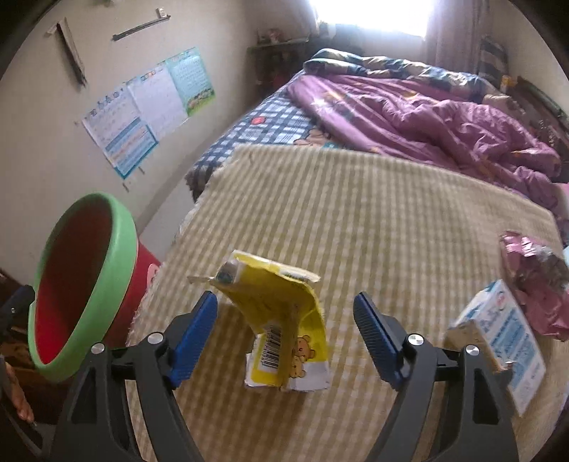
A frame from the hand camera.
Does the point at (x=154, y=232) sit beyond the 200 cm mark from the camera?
no
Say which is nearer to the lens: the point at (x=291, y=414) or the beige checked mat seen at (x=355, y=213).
point at (x=291, y=414)
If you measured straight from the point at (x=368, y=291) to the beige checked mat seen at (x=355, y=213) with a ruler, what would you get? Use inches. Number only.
2.9
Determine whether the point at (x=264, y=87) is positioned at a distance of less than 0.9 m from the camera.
no
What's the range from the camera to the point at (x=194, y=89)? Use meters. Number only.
1.419
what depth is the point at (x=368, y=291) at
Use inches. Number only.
6.1
